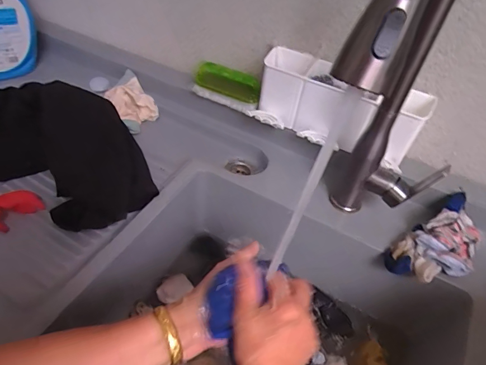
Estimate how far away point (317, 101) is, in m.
0.562
